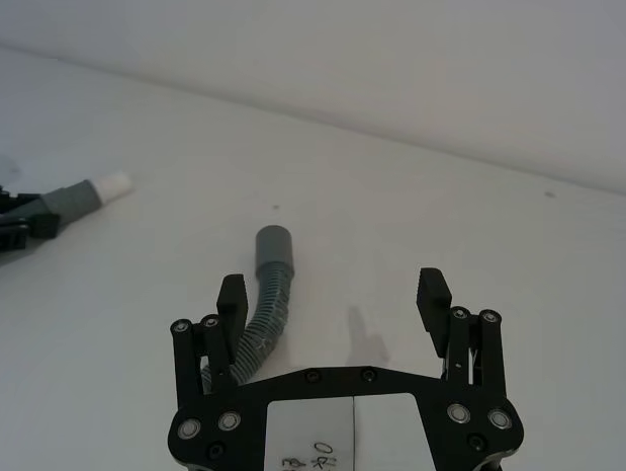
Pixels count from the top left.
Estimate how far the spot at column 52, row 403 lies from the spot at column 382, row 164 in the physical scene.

31.6 cm

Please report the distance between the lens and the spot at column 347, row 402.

10.9 cm

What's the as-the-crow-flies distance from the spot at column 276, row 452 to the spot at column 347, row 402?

2.3 cm

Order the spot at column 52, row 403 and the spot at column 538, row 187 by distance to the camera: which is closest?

The spot at column 52, row 403

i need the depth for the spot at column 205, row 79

46.5 cm

